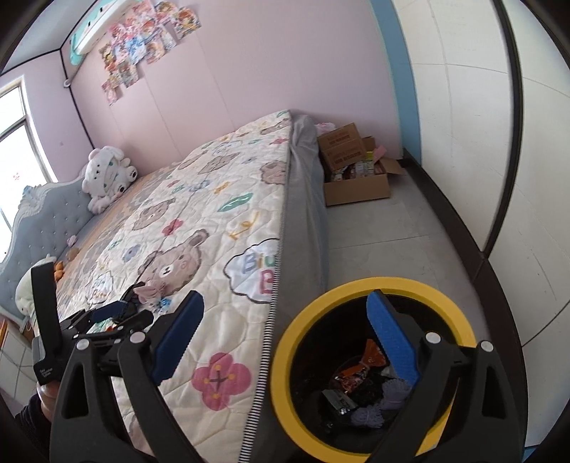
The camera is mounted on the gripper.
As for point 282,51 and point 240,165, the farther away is point 282,51.
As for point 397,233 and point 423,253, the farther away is point 397,233.
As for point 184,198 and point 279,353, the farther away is point 184,198.
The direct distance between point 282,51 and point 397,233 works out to 1363 mm.
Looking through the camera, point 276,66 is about 1181 mm away.
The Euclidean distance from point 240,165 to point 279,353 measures 735 mm.
